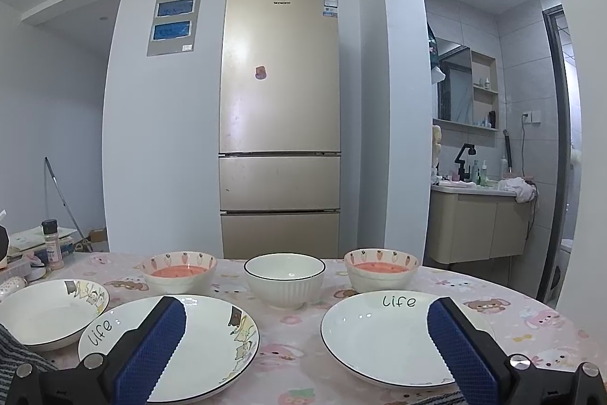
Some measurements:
Prompt: Is the measured width of the white bowl at x=287, y=280 above 60 mm?
Response: Yes.

Prompt: Toward the fridge at x=279, y=76: does the white bowl at x=287, y=280 go closer to the camera or farther from the camera?
Response: Farther.

Prompt: which way does the fridge at x=279, y=76 move in the image to get to the white bowl at x=287, y=280, up or down?
Response: Down.

